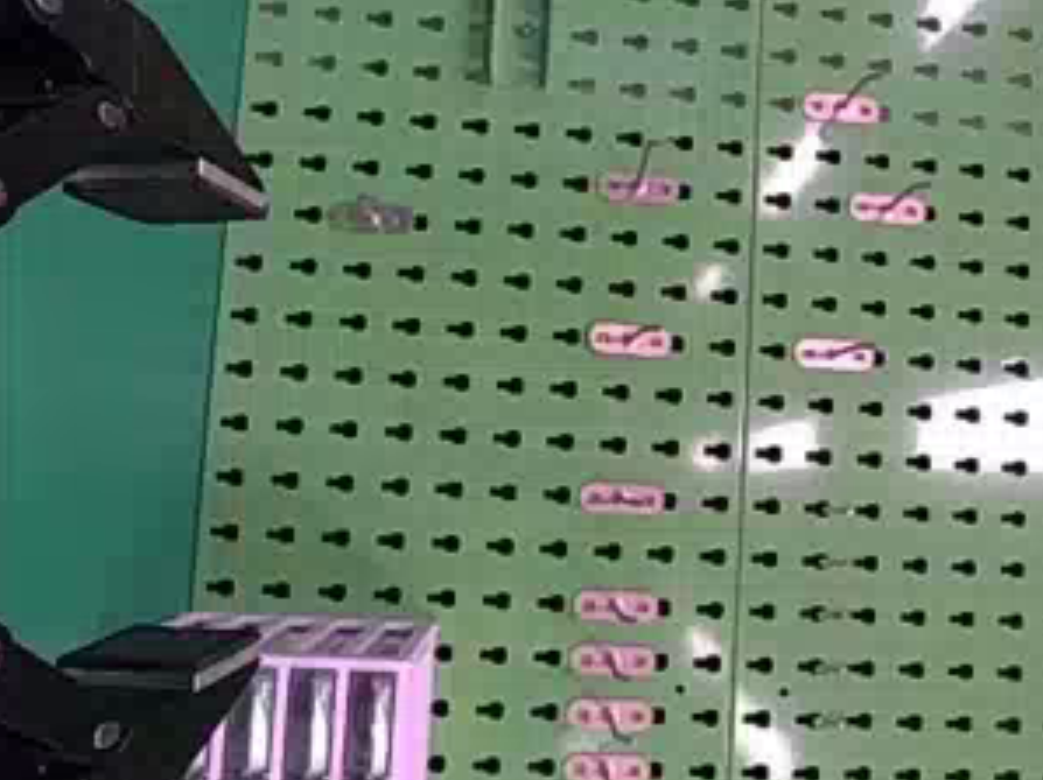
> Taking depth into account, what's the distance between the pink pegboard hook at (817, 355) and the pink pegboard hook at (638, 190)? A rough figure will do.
9 inches
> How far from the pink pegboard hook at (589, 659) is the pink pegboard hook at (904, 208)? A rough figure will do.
21 inches
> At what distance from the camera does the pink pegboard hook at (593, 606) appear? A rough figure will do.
27 inches
